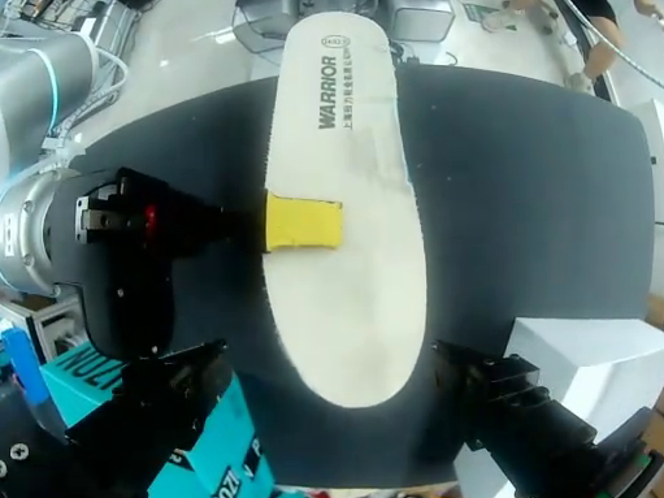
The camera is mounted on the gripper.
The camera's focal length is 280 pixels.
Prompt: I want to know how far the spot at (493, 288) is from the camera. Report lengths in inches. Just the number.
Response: 11.8

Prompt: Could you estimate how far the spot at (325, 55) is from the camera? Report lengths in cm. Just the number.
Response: 13.5

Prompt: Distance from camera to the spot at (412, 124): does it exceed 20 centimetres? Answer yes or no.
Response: Yes

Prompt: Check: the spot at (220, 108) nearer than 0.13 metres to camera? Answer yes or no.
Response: No

